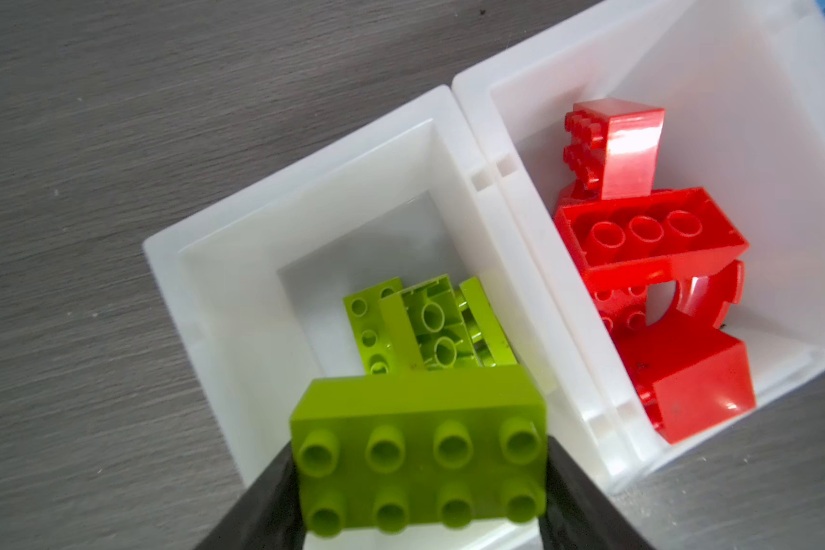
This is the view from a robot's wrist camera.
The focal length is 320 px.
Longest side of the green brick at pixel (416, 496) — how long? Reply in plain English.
Physically, the green brick at pixel (416, 496) is about 2.3 in in length.

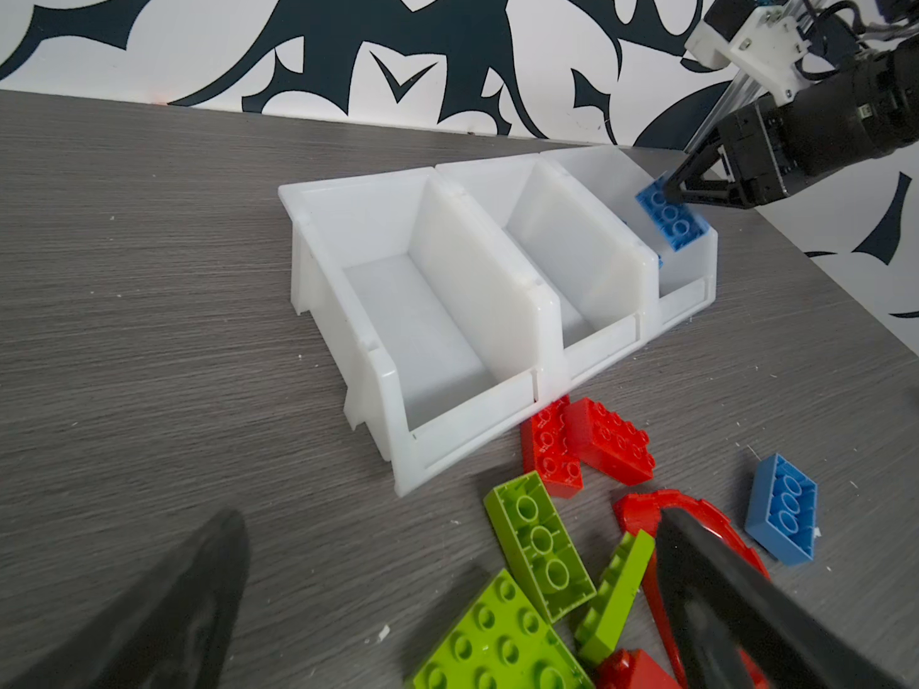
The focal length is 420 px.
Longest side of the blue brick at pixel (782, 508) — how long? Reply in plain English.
Physically, the blue brick at pixel (782, 508) is about 2.6 in in length.

